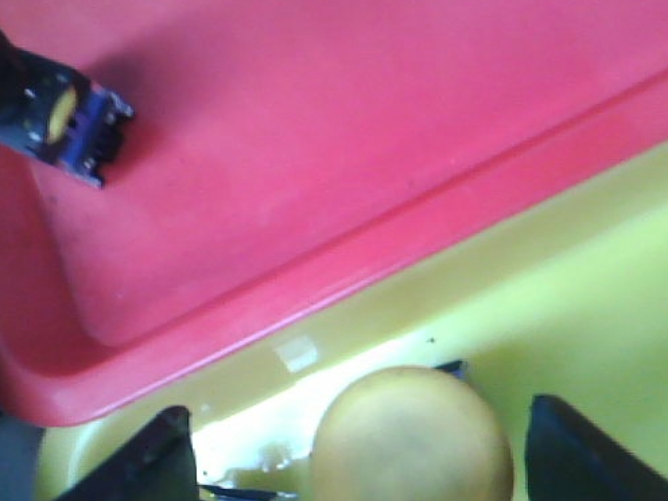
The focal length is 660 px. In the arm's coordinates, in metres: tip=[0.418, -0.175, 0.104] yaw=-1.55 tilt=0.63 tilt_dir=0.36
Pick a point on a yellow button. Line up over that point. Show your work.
Yellow button: pixel (411, 470)
Where the gripper would land: (382, 451)
Gap right in the image ≈ 0.006 m
Gap up in the image ≈ -0.003 m
Image right, in the arm's axes = (cos(yaw), sin(yaw)) = (cos(-1.55), sin(-1.55)) = (0.021, -1.000)
Image up, in the arm's axes = (-sin(yaw), cos(yaw)) = (1.000, 0.021)
Move = gap right · image right + gap up · image up = 0.006 · (0.021, -1.000) + (-0.003) · (1.000, 0.021) = (-0.003, -0.006) m
Target = tip + move = (0.418, -0.175) + (-0.003, -0.006) = (0.415, -0.181) m
Length of the move = √((-0.003)² + (-0.006)²) = 0.007 m
Lined up before the move (within 0.02 m)? 0.007 < 0.02, so yes
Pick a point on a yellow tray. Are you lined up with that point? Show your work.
Yellow tray: pixel (657, 302)
Where the gripper would land: (382, 451)
Gap right in the image ≈ 0.064 m
Gap up in the image ≈ 0.038 m
Image right, in the arm's axes = (cos(yaw), sin(yaw)) = (cos(-1.55), sin(-1.55)) = (0.021, -1.000)
Image up, in the arm's axes = (-sin(yaw), cos(yaw)) = (1.000, 0.021)
Move = gap right · image right + gap up · image up = 0.064 · (0.021, -1.000) + 0.038 · (1.000, 0.021) = (0.039, -0.063) m
Target = tip + move = (0.418, -0.175) + (0.039, -0.063) = (0.457, -0.238) m
Length of the move = √(0.039² + (-0.063)²) = 0.074 m
Lined up (within 0.02 m)? 0.074 ≥ 0.02, so no
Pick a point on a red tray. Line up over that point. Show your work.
Red tray: pixel (336, 140)
Where the gripper would land: (382, 451)
Gap right in the image ≈ -0.027 m
Gap up in the image ≈ 0.095 m
Image right, in the arm's axes = (cos(yaw), sin(yaw)) = (cos(-1.55), sin(-1.55)) = (0.021, -1.000)
Image up, in the arm's axes = (-sin(yaw), cos(yaw)) = (1.000, 0.021)
Move = gap right · image right + gap up · image up = -0.027 · (0.021, -1.000) + 0.095 · (1.000, 0.021) = (0.094, 0.029) m
Target = tip + move = (0.418, -0.175) + (0.094, 0.029) = (0.512, -0.146) m
Length of the move = √(0.094² + 0.029²) = 0.098 m
Lined up before the move (within 0.02 m)? 0.098 ≥ 0.02, so no
